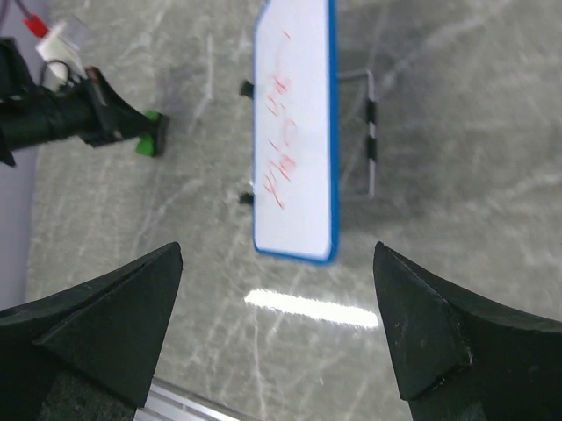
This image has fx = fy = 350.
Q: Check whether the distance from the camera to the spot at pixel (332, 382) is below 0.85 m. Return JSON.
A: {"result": true}
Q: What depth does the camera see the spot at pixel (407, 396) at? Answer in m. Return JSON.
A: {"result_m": 0.105}
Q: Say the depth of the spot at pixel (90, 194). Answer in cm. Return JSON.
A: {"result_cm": 64.0}
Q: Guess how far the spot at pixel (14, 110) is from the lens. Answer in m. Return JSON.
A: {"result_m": 0.384}
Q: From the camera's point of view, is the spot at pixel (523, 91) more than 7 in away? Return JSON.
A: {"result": true}
